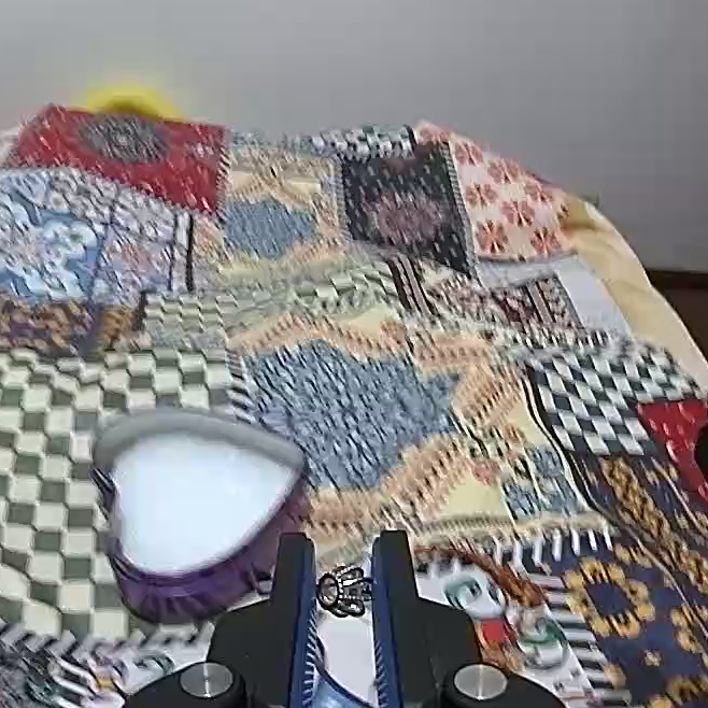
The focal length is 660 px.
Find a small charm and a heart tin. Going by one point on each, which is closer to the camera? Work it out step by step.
Small charm: at (343, 590), depth ~ 24.9 cm
Heart tin: at (196, 518), depth ~ 27.8 cm
Compare the depths: 24.9 < 27.8
Closer to the camera: small charm
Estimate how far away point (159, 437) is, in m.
0.32
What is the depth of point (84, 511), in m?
0.29
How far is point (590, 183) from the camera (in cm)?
169.6
